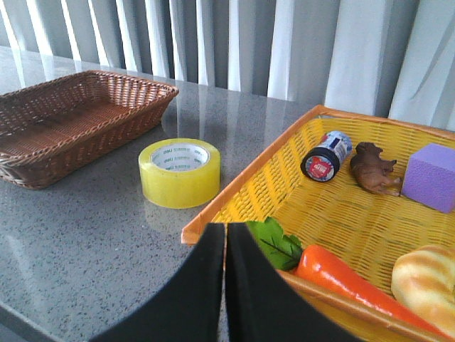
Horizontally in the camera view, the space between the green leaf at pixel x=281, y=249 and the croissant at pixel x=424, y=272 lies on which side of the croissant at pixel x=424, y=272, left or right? Left.
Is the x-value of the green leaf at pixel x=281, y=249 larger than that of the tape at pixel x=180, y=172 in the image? Yes.
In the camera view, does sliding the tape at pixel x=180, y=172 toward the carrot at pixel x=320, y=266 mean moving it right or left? Right.
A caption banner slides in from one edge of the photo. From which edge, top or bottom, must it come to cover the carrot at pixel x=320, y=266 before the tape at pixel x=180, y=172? Bottom.
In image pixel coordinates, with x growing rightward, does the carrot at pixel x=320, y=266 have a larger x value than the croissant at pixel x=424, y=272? No.
